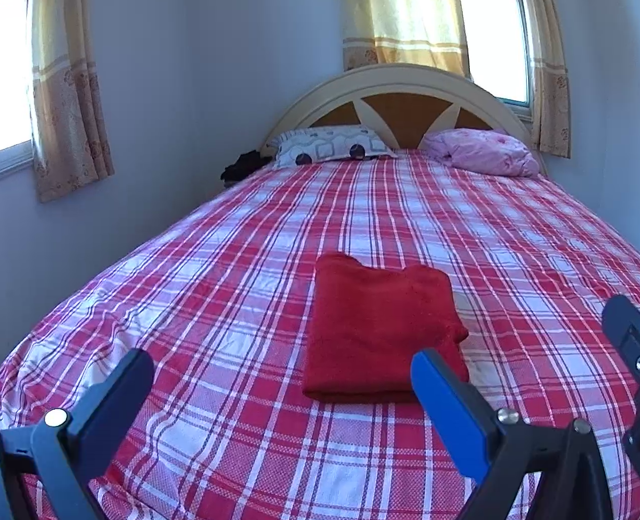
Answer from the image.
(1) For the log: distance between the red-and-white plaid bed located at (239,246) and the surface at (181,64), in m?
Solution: 1.788 m
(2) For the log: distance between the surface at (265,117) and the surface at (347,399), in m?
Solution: 1.957 m
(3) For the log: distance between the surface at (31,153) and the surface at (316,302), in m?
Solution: 1.353 m
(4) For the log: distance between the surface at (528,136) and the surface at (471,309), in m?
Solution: 1.725 m
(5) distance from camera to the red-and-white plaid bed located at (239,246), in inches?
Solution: 26.2 in
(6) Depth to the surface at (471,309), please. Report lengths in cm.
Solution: 45.6 cm
